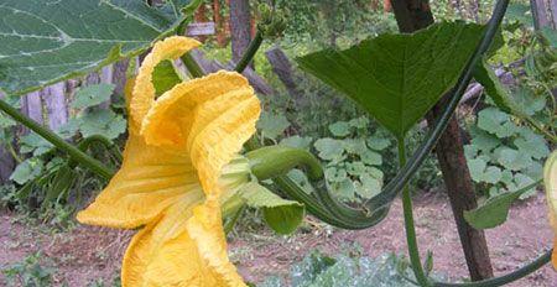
- Would you say the green flower stem seen at (282, 162) is wider than 0.2 feet?
- no
- Checking: how far is the green leaf seen at (399, 72) from my camera right now? I need it in feet.
- 4.3 feet
